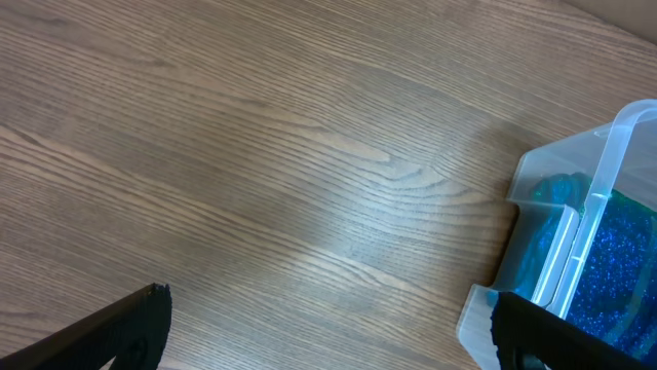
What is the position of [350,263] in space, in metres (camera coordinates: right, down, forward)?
(0.021, 0.084, 0.363)

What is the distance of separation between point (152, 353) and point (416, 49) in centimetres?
38.1

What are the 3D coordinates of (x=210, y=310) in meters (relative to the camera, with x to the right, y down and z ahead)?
(-0.126, 0.130, 0.347)

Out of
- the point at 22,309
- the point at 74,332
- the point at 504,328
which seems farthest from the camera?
the point at 22,309

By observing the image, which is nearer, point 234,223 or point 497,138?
point 234,223

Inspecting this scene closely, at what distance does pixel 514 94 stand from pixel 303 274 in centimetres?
32.0

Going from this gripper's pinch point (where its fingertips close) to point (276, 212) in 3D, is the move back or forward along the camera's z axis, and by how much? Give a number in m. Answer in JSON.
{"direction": "forward", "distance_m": 0.262}

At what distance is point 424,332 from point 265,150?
26.6 cm

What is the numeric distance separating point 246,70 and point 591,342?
362mm

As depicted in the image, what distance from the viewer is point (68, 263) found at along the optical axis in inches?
13.18

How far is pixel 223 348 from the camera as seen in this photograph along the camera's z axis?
0.347 metres

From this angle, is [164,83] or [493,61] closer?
[164,83]

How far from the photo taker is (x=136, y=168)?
1.130 feet

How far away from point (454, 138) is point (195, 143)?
0.934ft

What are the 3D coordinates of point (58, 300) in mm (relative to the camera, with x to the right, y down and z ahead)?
(-276, 115, 333)

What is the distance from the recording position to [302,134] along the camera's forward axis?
363 millimetres

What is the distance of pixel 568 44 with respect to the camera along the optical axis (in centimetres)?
39.7

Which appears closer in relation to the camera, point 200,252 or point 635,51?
point 200,252

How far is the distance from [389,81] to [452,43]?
88 mm

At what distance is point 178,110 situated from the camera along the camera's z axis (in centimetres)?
35.1

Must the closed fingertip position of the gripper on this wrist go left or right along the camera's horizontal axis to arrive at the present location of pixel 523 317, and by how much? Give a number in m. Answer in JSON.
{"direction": "right", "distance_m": 0.048}

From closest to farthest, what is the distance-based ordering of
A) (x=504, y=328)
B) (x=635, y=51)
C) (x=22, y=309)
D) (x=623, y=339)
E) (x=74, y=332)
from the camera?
(x=74, y=332) → (x=504, y=328) → (x=22, y=309) → (x=623, y=339) → (x=635, y=51)

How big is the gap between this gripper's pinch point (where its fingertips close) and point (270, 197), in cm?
27.0

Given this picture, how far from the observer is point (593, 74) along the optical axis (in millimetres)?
399

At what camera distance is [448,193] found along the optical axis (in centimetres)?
37.6

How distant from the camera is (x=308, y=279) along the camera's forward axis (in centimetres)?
35.8

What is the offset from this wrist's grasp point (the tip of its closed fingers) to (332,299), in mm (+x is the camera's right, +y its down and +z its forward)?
(2, 88, 264)
